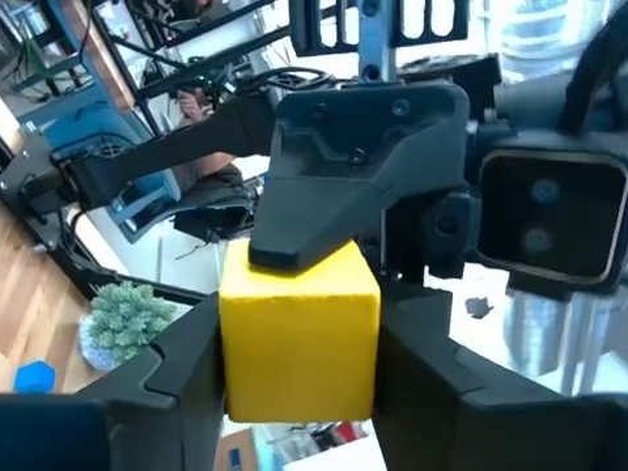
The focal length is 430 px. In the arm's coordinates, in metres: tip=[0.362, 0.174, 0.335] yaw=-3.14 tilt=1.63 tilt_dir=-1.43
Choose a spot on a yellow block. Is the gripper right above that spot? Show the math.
Yellow block: at (301, 332)
Spot straight below the gripper: left of the picture
Error right in the picture ≈ -0.006 m, ignoring height (the point only appears right of the landing spot because of the viewpoint)
Error up in the picture ≈ -0.026 m
Picture right, in the arm's axes = (cos(yaw), sin(yaw)) = (cos(-3.14), sin(-3.14)) = (-1.000, -0.002)
Picture up, in the arm's axes = (-sin(yaw), cos(yaw)) = (0.002, -1.000)
Move = error right × picture right + error up × picture up = -0.006 × (-1.000, -0.002) + (-0.026) × (0.002, -1.000) = (0.006, 0.026) m
New position = tip + move = (0.362, 0.174) + (0.006, 0.026) = (0.368, 0.200) m
Length of the move = √(0.006² + 0.026²) = 0.027 m
Lined up (within 0.02 m)? 0.027 ≥ 0.02, so no
